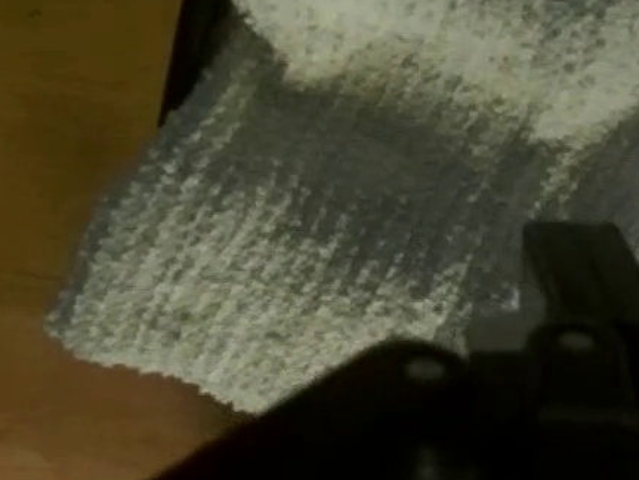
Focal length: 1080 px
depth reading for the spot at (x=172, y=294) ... 22.1 centimetres
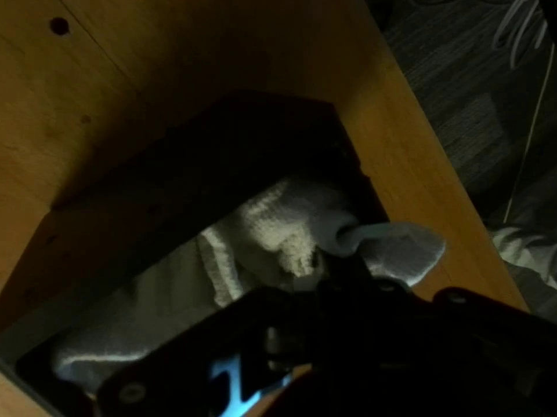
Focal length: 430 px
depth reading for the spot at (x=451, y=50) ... 127.6 centimetres
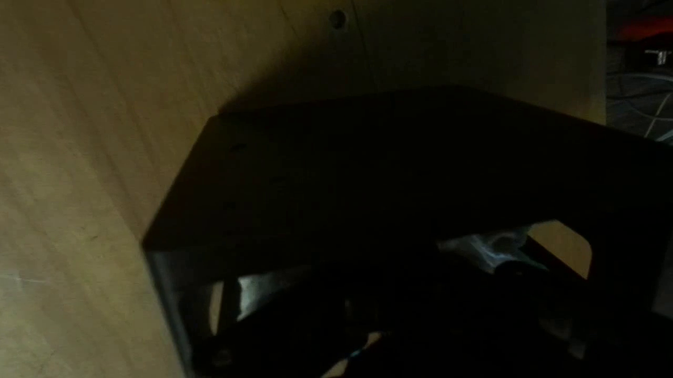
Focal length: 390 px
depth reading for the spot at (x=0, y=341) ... 22.5 centimetres
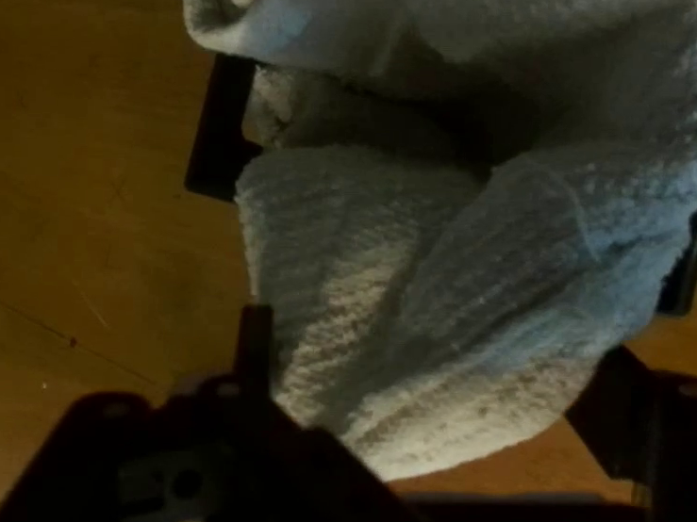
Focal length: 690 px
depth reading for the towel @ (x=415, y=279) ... 14.7 centimetres
